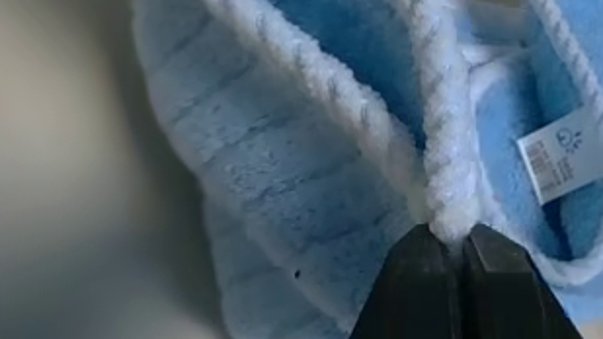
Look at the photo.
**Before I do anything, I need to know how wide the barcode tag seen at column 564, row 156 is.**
Probably around 0.023 metres.

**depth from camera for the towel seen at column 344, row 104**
Depth: 0.124 metres.

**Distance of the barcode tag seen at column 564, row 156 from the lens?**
About 0.237 metres from the camera.

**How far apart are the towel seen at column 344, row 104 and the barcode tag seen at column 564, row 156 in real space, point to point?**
Just about 0.130 metres.

